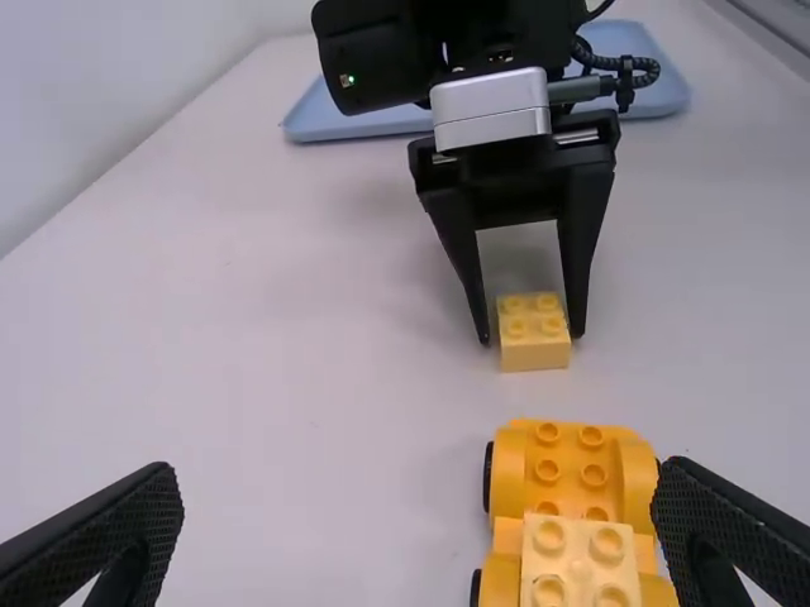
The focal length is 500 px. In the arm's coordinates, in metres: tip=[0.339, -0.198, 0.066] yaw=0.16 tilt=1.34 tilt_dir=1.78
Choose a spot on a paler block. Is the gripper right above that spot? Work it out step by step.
Paler block: at (580, 559)
Going straight down, the gripper lands: below the image
Offset right in the image ≈ 0.034 m
Offset up in the image ≈ 0.011 m
Image right, in the arm's axes = (cos(yaw), sin(yaw)) = (cos(0.16), sin(0.16)) = (0.987, 0.159)
Image up, in the arm's axes = (-sin(yaw), cos(yaw)) = (-0.159, 0.987)
Move = offset right × image right + offset up × image up = 0.034 × (0.987, 0.159) + 0.011 × (-0.159, 0.987) = (0.032, 0.016) m
New position = tip + move = (0.339, -0.198) + (0.032, 0.016) = (0.371, -0.182) m
Distance to move = √(0.032² + 0.016²) = 0.036 m
Lined up (within 0.02 m)? 0.036 ≥ 0.02, so no
